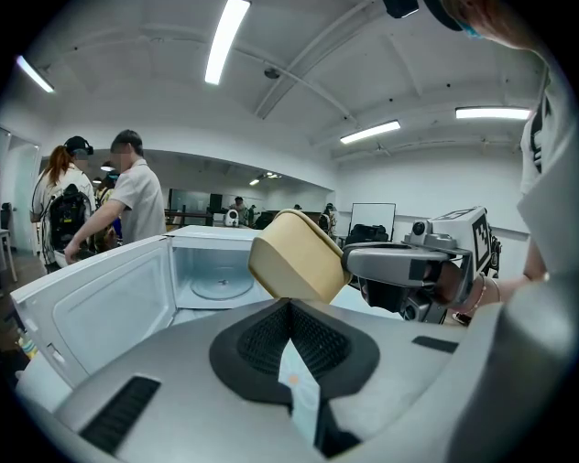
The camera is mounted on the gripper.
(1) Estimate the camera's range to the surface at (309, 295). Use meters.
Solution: Looks like 0.12 metres.
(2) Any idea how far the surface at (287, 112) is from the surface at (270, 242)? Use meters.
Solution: About 3.56 metres apart.
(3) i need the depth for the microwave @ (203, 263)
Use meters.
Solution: The camera is 0.58 metres from the microwave @ (203, 263).
